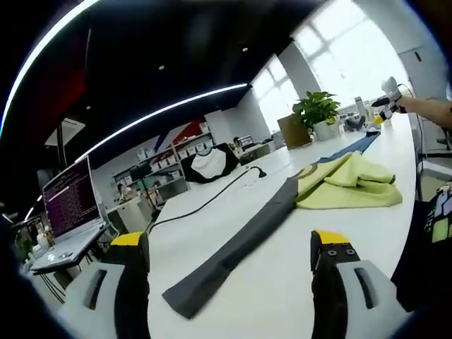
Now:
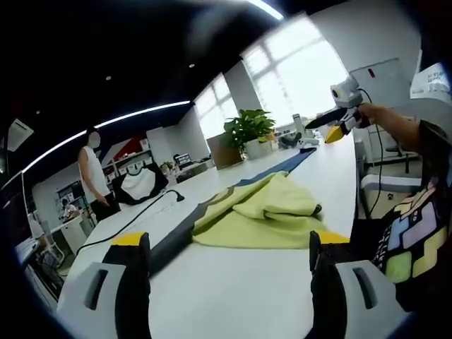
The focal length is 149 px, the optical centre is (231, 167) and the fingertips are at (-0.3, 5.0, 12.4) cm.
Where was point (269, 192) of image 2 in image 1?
[355, 165]
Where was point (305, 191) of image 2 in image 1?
[381, 165]
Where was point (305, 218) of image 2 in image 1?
[387, 184]
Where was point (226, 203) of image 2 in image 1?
[316, 176]
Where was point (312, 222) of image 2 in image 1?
[391, 187]
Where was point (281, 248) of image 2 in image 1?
[375, 206]
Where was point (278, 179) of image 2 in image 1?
[358, 156]
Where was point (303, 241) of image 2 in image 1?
[390, 200]
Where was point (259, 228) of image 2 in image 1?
[353, 193]
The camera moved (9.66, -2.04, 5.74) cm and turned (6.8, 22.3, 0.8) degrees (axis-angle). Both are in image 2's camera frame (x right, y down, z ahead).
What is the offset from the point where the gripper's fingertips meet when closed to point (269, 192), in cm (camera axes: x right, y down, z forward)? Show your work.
In image 1: (355, 165)
Lens distortion: too large to triangulate
Depth by eye ≈ 28.6 cm
Right of the camera ≈ 7.6 cm
Down from the camera ≈ 4.9 cm
From the fingertips = (right, down, depth) − fingertips = (7.6, 4.9, 28.6) − (-0.3, 5.0, 12.4) = (7.9, -0.1, 16.2) cm
Would the fingertips close on that exact spot? no
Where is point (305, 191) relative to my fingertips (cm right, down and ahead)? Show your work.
In image 1: (381, 165)
Lens distortion: too large to triangulate
Depth by eye ≈ 25.2 cm
Right of the camera ≈ 13.9 cm
Down from the camera ≈ 4.3 cm
From the fingertips = (right, down, depth) − fingertips = (13.9, 4.3, 25.2) − (-0.3, 5.0, 12.4) = (14.2, -0.7, 12.8) cm
Would the fingertips close on that exact spot? no
